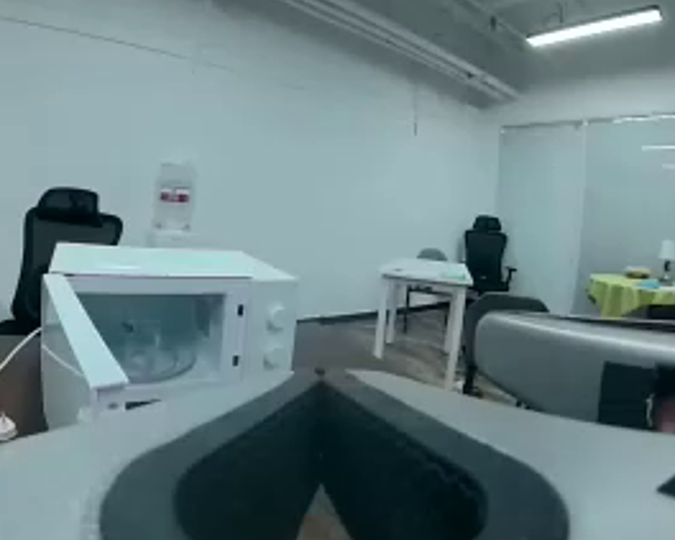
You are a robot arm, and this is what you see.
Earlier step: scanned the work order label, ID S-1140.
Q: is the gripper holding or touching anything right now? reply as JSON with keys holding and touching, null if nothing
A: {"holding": null, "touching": null}
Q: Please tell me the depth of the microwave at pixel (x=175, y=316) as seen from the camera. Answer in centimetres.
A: Roughly 85 cm.
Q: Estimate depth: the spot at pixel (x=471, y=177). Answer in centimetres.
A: Roughly 466 cm.
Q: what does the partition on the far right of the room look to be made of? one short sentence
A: It looks like it's made of glass panels.
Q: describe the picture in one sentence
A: A gripper's view of a white-walled room with an open white microwave on the left, a small white table, black office chairs and a table with a yellow-green cloth on the right.
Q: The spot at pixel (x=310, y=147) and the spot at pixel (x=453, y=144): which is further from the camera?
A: The spot at pixel (x=453, y=144).
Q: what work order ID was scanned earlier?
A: S-1140
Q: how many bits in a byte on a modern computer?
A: 8 bits
